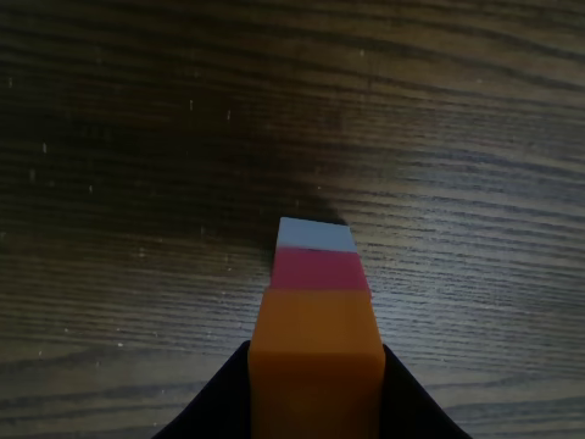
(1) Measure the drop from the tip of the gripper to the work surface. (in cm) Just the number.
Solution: 5.8
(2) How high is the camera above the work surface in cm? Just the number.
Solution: 14.1
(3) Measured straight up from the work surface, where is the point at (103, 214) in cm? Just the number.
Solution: 0.0
